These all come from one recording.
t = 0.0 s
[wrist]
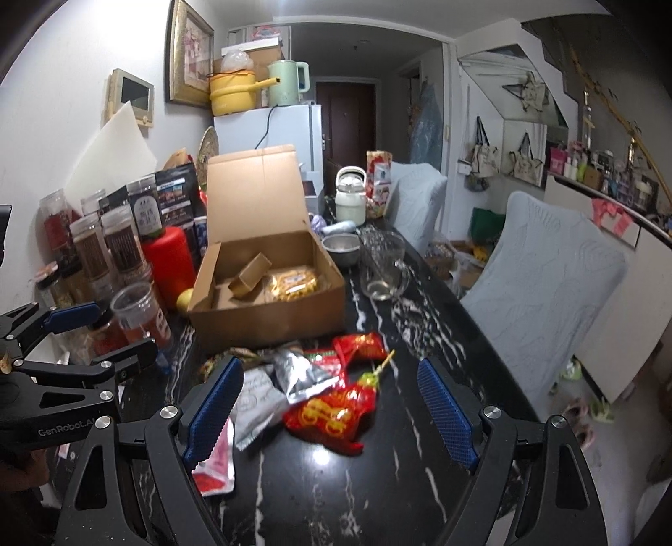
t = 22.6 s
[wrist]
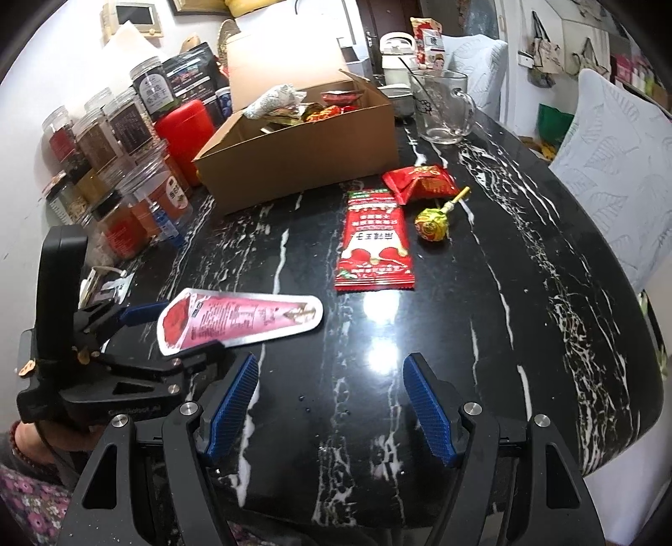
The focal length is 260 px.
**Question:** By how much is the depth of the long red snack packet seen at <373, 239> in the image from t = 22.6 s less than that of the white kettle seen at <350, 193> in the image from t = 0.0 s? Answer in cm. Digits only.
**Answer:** 54.6

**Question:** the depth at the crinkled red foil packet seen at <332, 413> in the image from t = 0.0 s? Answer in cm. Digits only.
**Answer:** 25.2

